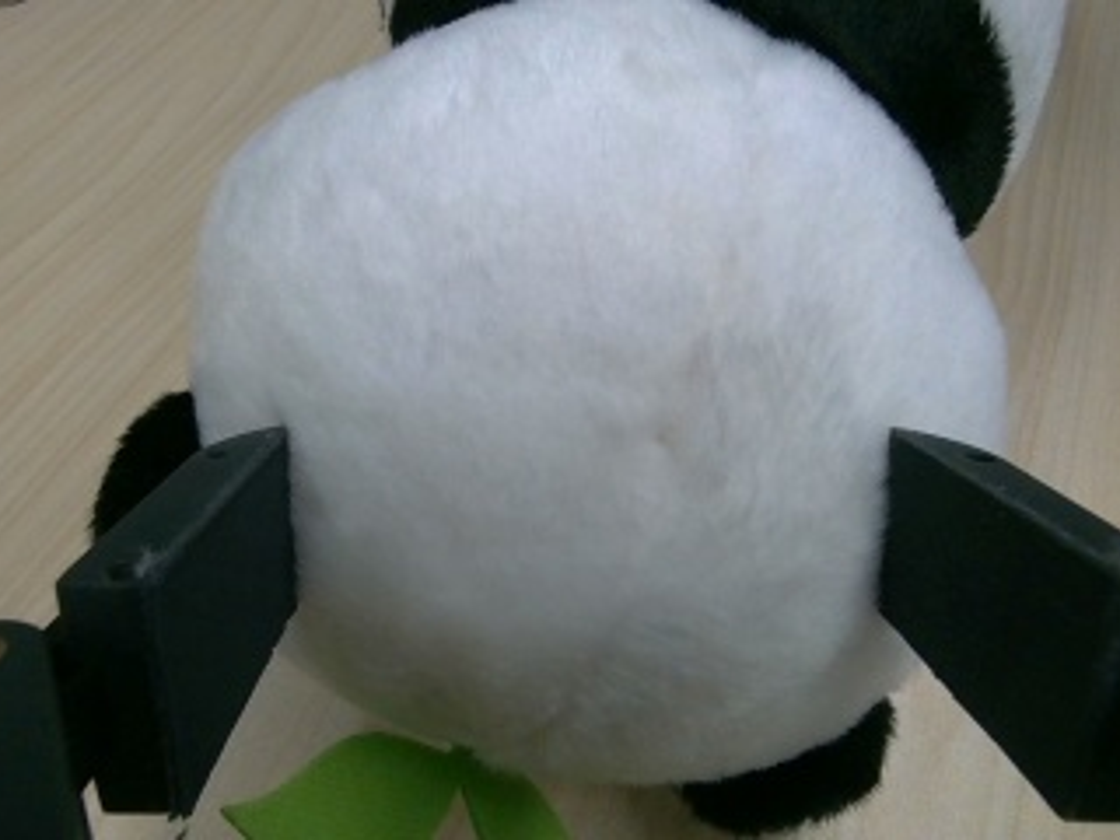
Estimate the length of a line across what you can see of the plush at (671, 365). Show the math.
True size: about 8.8 cm
Edge pixels: (298, 540), (958, 232)
Apparent size = sqrt((958 - 298)^2 + (540 - 232)^2) = 728 px
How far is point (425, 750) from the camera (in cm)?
15.5
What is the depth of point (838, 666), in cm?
9.1
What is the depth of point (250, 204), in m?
0.093
